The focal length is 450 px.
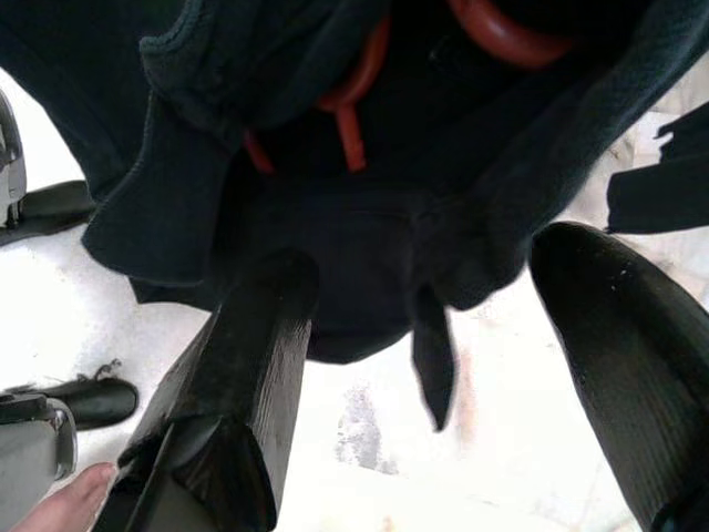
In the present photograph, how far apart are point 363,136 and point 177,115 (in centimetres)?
5.7

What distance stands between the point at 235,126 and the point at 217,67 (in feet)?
0.063

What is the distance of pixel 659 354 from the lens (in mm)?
62

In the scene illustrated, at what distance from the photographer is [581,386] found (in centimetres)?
8.2

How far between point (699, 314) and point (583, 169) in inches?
1.18

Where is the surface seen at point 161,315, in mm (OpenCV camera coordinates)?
(-286, 85, 658)

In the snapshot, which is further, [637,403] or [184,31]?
[184,31]

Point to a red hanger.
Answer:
(355, 100)

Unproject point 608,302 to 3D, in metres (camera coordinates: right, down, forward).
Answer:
(0.042, 0.007, 0.074)

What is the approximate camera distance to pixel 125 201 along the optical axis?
14.2 cm

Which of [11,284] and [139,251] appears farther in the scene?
[11,284]

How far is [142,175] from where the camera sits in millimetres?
135

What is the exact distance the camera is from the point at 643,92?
0.233 feet

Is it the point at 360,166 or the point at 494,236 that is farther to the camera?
the point at 360,166

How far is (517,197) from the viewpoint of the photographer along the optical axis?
8.3 cm

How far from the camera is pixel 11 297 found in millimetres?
612

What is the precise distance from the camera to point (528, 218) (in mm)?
83
